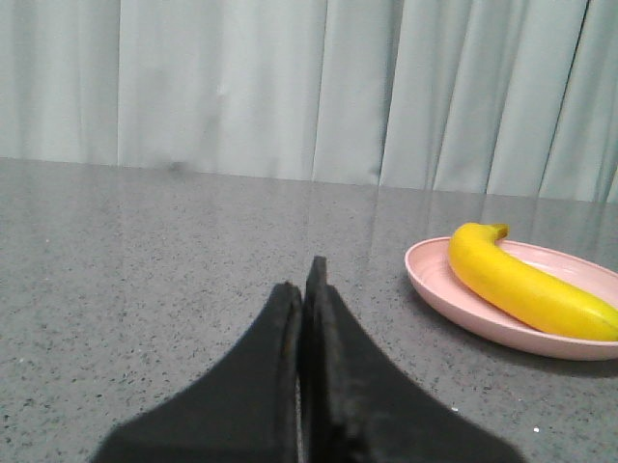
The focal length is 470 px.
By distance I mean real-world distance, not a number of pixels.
The direct distance between pixel x=197, y=302 and pixel x=588, y=392 works out to 27.3 cm.
The distance between the lens and pixel x=197, y=302 is 36.7 cm.
The range from the camera to pixel x=89, y=433 is 23.2 cm.
